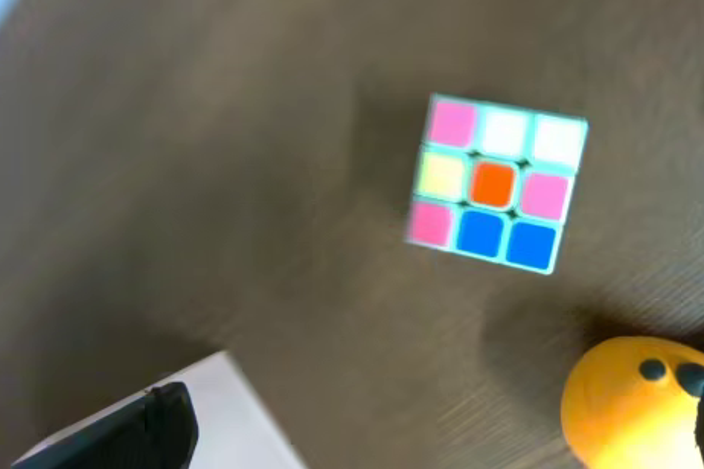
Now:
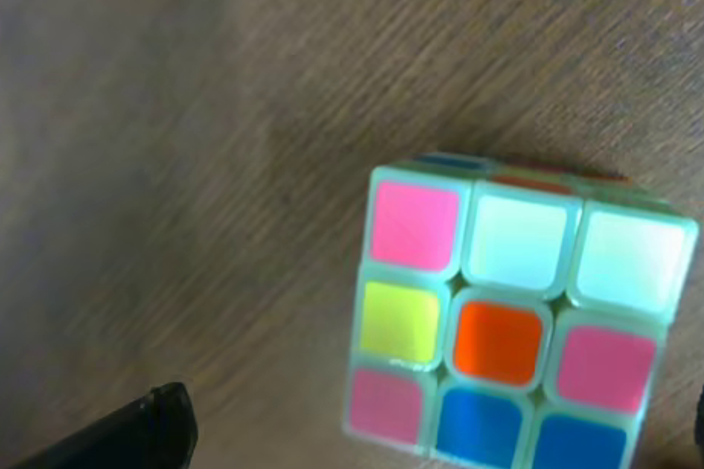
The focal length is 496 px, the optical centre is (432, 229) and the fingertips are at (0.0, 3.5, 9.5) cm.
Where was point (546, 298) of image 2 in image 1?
[517, 160]
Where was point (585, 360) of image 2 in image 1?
[535, 191]
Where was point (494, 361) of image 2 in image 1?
[490, 195]
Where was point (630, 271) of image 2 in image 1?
[557, 145]
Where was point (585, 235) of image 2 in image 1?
[536, 129]
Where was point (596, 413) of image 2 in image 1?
[540, 220]
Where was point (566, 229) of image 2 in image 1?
[526, 126]
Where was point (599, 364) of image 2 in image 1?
[542, 193]
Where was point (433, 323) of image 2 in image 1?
[460, 176]
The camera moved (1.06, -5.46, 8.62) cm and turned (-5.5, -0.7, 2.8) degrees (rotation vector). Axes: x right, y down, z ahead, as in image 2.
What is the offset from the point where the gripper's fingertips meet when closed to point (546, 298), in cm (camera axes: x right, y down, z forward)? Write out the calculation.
Same point in image 1: (517, 160)
Lens distortion: small
With the camera's turn undone = (517, 160) rotated by (5.5, 0.7, -2.8) degrees = (520, 106)
Shift in y = 106 − 298 = -192 px
Pixels from centre = 106 − 229 = -123 px
Depth = (focal length × move down − pixels from centre × move ahead) ÷ shift = (496 × (-5.46) − (-123) × 8.62) ÷ (-192) = (-2708.16 − (-1060.26)) ÷ (-192) = -1647.9 ÷ (-192) = 8.6 cm
Right of the camera = (x − centre x) × depth ÷ focal length = (546 − 432) × 8.6 ÷ 496 = 2.0 cm
Down from the camera = (y − centre y) × depth ÷ focal length = (298 − 229) × 8.6 ÷ 496 = 1.2 cm
From the fingertips = (right, down, depth) − fingertips = (2.0, 1.2, 8.6) − (0.0, 3.5, 9.5) = (2.0, -2.3, -0.9) cm
Would closing now pinch that exact spot? no
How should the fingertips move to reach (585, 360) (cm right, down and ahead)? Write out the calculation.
Same point in image 1: (535, 191)
Lens distortion: small
With the camera's turn undone = (535, 191) rotated by (5.5, 0.7, -2.8) degrees = (539, 137)
Shift in y = 137 − 360 = -223 px
Pixels from centre = 137 − 229 = -92 px
Depth = (focal length × move down − pixels from centre × move ahead) ÷ shift = (496 × (-5.46) − (-92) × 8.62) ÷ (-223) = (-2708.16 − (-793.04)) ÷ (-223) = -1915.12 ÷ (-223) = 8.6 cm
Right of the camera = (x − centre x) × depth ÷ focal length = (585 − 432) × 8.6 ÷ 496 = 2.7 cm
Down from the camera = (y − centre y) × depth ÷ focal length = (360 − 229) × 8.6 ÷ 496 = 2.3 cm
From the fingertips = (right, down, depth) − fingertips = (2.7, 2.3, 8.6) − (0.0, 3.5, 9.5) = (2.7, -1.2, -0.9) cm
Would closing now pinch that exact spot? maybe
